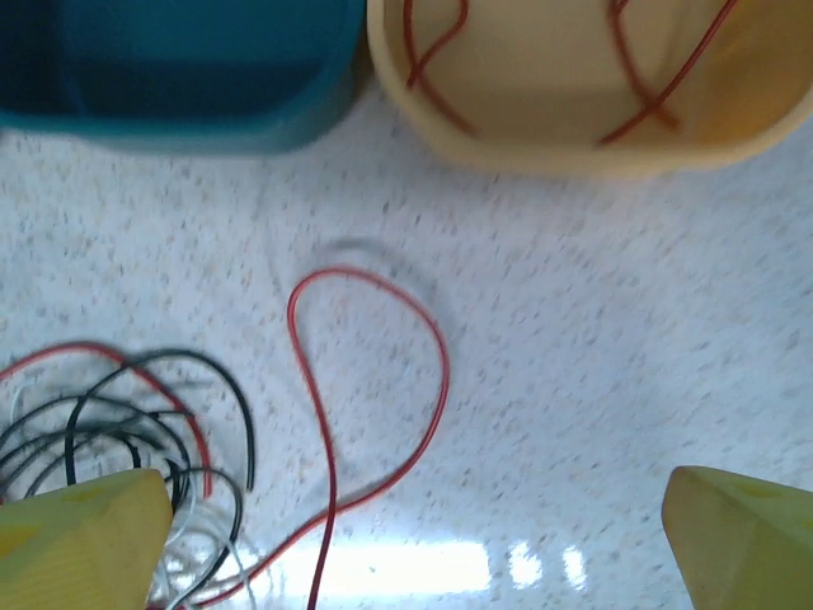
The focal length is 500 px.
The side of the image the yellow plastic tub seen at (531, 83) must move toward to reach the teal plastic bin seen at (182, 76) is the left.
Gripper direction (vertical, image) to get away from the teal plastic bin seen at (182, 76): down.
